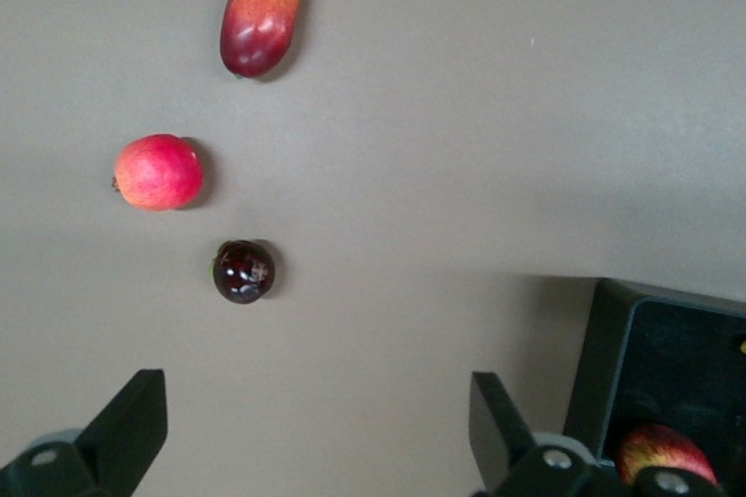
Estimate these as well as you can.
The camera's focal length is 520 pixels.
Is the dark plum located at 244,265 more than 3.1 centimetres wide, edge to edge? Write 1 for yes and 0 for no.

1

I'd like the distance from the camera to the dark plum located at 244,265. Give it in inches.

19.3 inches.

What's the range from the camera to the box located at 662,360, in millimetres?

487 millimetres.

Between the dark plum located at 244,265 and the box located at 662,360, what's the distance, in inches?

16.1 inches.

